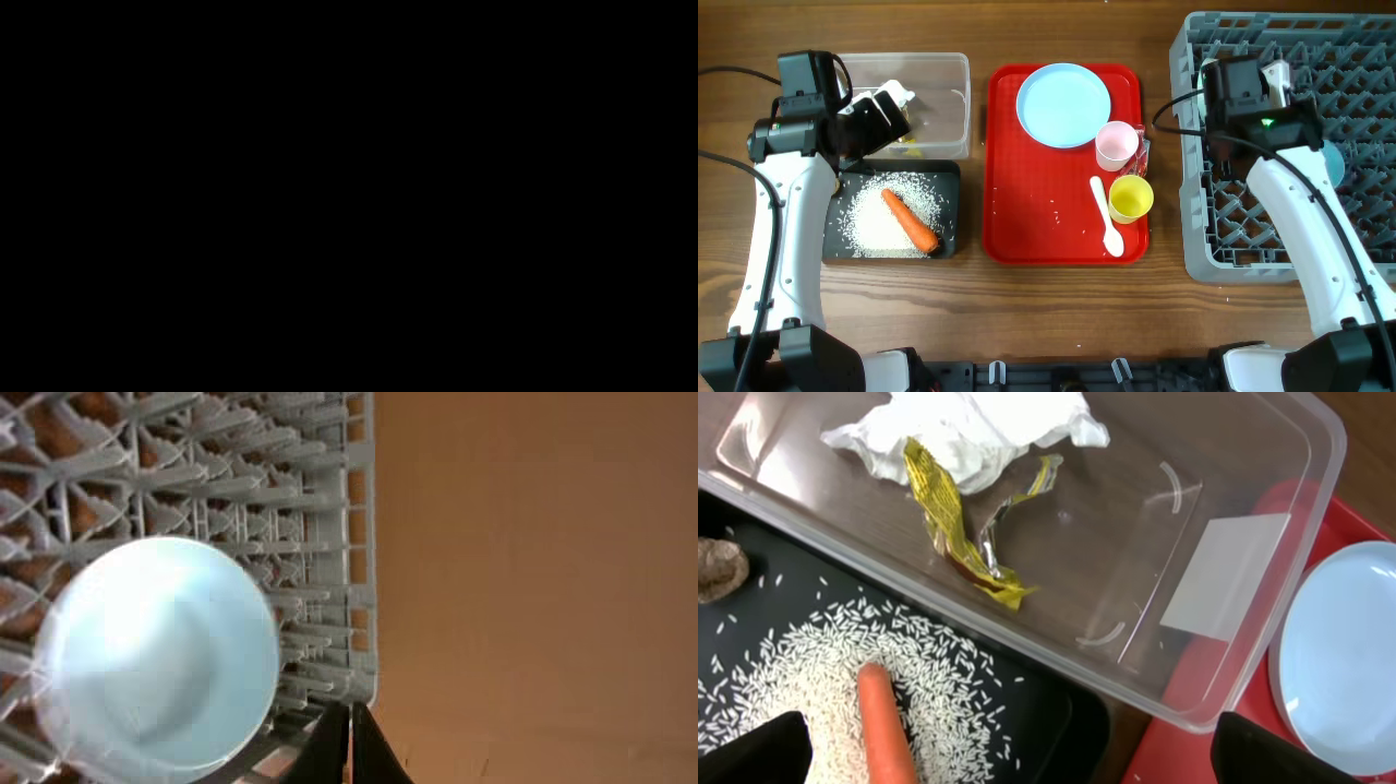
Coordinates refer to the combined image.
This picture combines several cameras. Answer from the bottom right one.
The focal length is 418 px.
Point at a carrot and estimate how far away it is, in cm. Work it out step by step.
Position in the image: (890, 752)
Edges: (865, 749), (905, 738)
Size in the image = sqrt((905 - 865)^2 + (749 - 738)^2) = 41 px
Physical size: about 2.4 cm
Depth = focal length * physical size / size in the image = 418 * 2.4 / 41 = 24.5 cm
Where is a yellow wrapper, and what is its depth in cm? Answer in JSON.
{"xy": [956, 522], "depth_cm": 22.6}
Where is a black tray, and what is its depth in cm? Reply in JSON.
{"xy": [1062, 735], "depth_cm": 28.6}
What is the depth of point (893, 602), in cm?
25.9
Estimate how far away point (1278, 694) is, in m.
0.32
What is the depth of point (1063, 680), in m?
0.28
